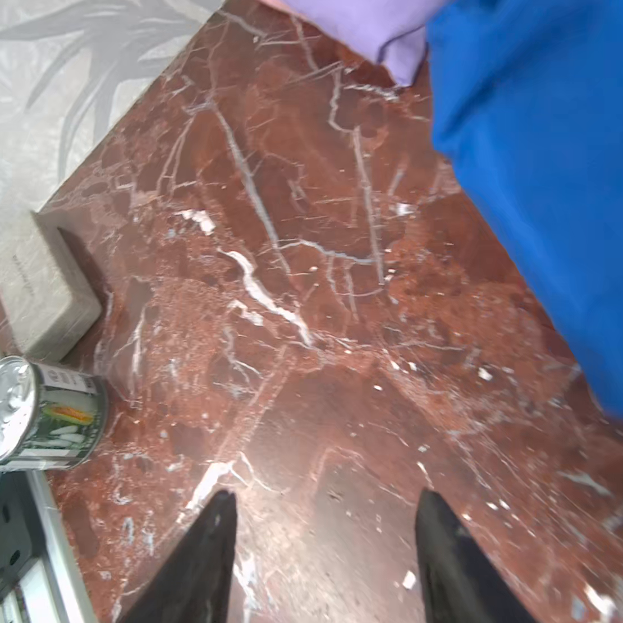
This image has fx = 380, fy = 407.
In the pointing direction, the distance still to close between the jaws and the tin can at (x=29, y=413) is 13.9 cm.
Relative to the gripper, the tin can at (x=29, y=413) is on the left.
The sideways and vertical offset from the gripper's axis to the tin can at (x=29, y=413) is 20.1 cm to the left and 10.2 cm down.
